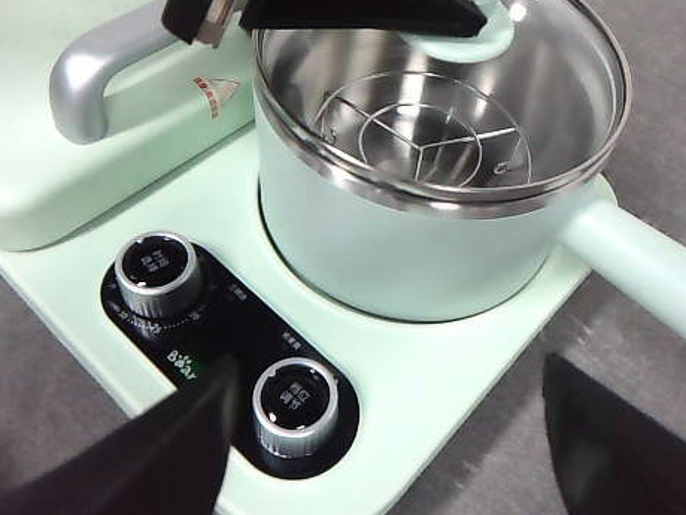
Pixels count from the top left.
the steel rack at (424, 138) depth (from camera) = 33 centimeters
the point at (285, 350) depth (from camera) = 29 centimeters
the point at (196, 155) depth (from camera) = 35 centimeters
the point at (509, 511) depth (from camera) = 32 centimeters
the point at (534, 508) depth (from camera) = 32 centimeters
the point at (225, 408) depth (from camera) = 12 centimeters
